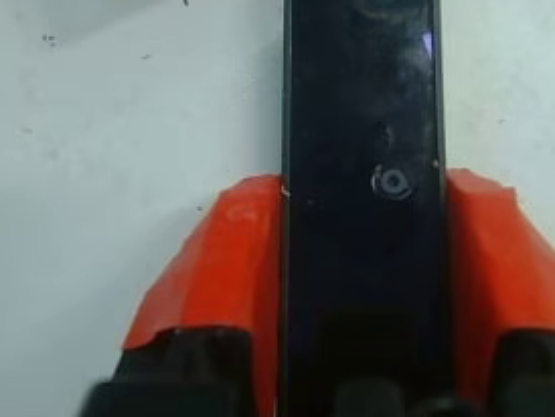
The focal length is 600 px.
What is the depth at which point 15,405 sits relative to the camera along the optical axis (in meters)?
0.113

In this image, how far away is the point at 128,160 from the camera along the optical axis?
0.403ft

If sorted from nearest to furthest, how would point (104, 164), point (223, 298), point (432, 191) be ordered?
1. point (223, 298)
2. point (432, 191)
3. point (104, 164)

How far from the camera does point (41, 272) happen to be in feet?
0.391

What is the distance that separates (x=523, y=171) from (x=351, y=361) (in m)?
0.050

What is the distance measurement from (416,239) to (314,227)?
0.057ft

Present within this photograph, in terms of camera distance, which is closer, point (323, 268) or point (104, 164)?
point (323, 268)

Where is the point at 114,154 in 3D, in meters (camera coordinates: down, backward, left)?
(-0.010, -0.123, 0.031)

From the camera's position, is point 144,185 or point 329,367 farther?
point 144,185

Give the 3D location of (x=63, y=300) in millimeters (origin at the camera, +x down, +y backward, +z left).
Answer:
(17, -117, 39)

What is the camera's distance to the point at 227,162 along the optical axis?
0.395 ft

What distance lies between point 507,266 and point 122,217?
0.239 feet

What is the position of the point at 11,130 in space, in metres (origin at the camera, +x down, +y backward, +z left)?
(-0.015, -0.127, 0.051)

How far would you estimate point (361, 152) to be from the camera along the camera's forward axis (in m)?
0.105

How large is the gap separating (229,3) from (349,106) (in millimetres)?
39

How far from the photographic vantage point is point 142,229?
11.9cm

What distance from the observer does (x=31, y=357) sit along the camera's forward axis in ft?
0.378

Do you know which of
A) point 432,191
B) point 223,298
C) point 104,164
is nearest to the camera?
point 223,298

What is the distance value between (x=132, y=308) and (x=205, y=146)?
0.034 meters

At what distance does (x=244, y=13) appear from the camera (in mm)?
128

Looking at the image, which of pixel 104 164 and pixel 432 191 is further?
pixel 104 164

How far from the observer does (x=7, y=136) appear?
12.7 cm
